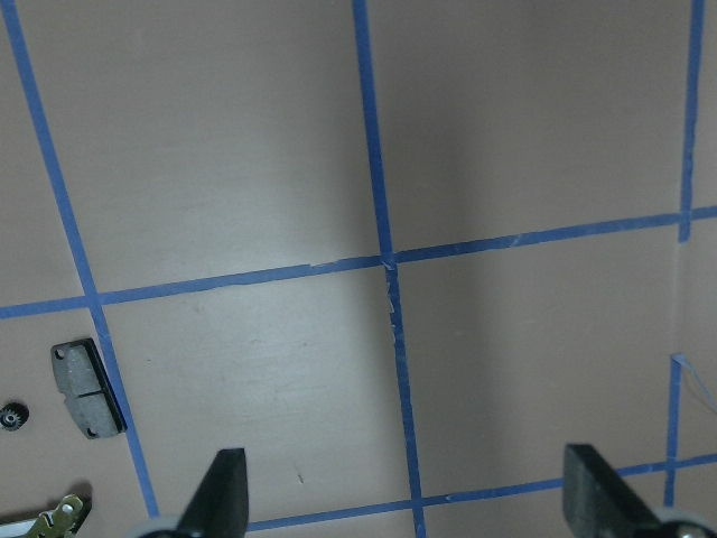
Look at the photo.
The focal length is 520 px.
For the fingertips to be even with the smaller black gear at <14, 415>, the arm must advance 26.1 centimeters.
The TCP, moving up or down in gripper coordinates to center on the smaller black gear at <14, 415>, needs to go 9.3 centimeters down.
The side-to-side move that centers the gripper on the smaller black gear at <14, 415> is 30.5 centimeters left.
